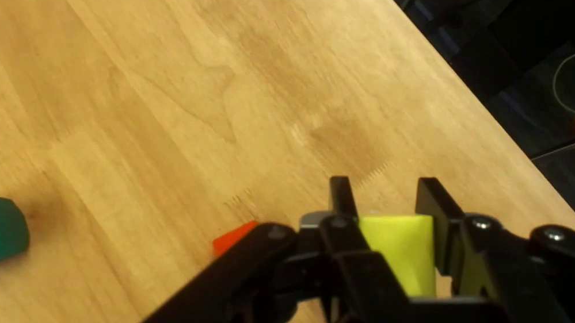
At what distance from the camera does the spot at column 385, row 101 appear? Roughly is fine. Somewhere near 35 centimeters.
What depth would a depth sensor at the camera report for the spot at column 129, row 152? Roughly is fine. 32 centimeters from the camera.
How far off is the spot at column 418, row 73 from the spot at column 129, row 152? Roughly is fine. roughly 24 centimeters
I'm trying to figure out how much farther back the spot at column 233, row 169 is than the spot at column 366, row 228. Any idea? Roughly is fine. Roughly 18 centimeters farther from the camera.
